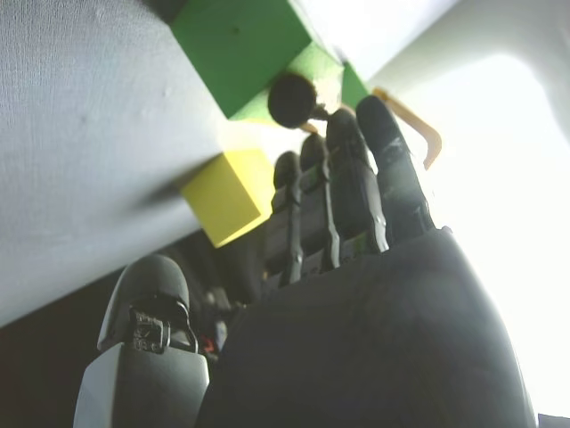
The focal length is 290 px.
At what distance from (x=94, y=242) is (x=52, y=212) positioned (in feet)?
0.627

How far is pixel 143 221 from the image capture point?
1.689 feet

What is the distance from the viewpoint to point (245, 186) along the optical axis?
0.422m

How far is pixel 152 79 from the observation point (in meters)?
0.195

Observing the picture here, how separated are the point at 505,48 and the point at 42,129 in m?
0.694

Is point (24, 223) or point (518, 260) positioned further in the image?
point (518, 260)

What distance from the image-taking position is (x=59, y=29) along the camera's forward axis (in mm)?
126

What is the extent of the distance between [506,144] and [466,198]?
137mm

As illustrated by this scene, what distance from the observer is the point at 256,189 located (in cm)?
44.7

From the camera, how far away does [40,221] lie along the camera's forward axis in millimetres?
286

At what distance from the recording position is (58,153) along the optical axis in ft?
0.677

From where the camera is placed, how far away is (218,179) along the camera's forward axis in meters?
0.435

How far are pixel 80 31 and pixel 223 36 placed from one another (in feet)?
0.214

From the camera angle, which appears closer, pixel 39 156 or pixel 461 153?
pixel 39 156

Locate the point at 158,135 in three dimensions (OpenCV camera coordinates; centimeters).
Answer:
(-13.4, -8.5, 26.9)

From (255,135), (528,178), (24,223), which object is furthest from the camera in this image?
(528,178)

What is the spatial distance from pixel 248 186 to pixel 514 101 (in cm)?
54.8

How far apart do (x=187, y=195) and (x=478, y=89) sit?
0.591 m

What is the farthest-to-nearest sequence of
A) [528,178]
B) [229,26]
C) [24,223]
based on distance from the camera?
[528,178]
[24,223]
[229,26]

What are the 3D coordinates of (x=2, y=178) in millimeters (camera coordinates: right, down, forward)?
(-206, -33, 194)

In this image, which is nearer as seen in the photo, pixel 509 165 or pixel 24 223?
pixel 24 223

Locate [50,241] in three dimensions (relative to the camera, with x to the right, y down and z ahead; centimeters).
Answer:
(-30.6, 1.6, 34.8)

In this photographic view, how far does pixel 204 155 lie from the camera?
1.276 ft
